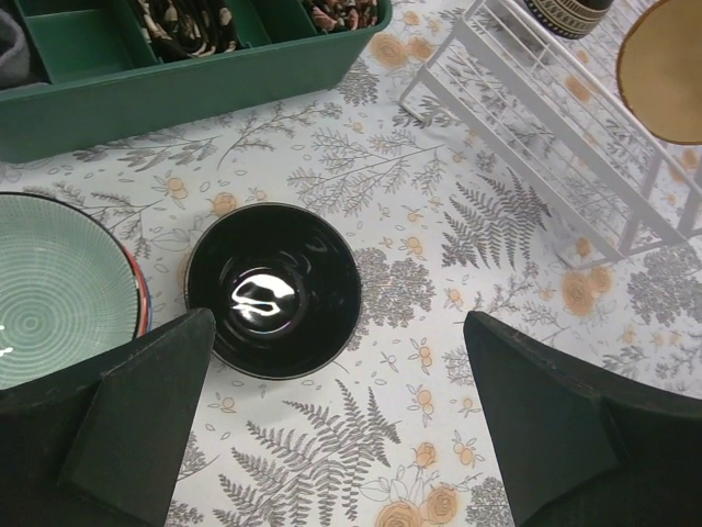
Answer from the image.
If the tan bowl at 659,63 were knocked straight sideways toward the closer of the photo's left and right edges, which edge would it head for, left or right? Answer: right
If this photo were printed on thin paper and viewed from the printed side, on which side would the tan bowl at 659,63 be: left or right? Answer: right
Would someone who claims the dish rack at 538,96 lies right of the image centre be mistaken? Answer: no
